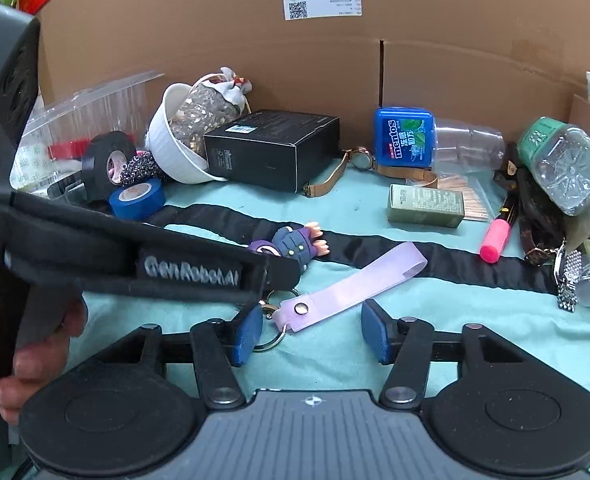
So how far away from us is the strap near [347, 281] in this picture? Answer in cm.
17.9 cm
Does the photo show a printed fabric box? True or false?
False
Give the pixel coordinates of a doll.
[295, 245]
